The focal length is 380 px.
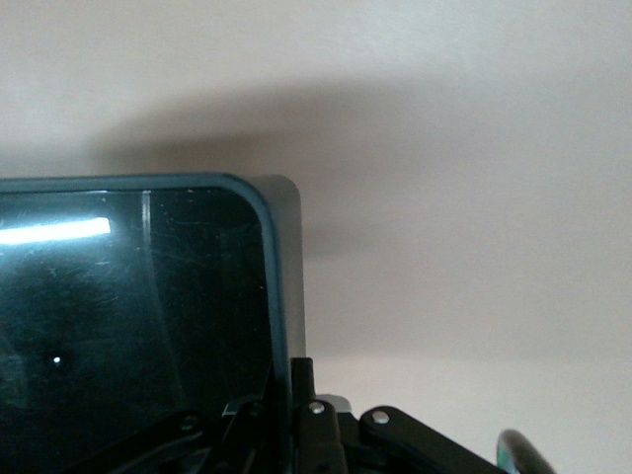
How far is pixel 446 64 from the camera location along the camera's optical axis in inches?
11.08

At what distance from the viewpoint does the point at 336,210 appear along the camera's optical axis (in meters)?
0.339

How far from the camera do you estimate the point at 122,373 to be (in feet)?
0.760

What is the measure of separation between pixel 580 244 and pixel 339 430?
0.312m

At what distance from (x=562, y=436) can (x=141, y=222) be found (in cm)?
48.2

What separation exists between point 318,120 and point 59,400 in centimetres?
26.4

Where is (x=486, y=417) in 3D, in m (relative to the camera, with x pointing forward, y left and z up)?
(0.420, -0.186, -0.198)

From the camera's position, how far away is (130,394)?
0.769 ft

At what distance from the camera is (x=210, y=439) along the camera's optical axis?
10.9cm

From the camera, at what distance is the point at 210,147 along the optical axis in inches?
12.92

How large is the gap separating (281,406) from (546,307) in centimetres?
32.2

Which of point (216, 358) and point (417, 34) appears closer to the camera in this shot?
point (216, 358)

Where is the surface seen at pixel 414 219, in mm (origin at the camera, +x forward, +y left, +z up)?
(334, -84, 16)

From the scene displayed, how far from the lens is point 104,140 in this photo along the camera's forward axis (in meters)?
0.335

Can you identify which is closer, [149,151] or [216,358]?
[216,358]

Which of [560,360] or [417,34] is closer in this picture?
[417,34]

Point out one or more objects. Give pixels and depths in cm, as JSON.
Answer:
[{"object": "wall", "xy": [415, 267], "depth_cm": 35.3}]

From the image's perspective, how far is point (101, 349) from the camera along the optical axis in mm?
228
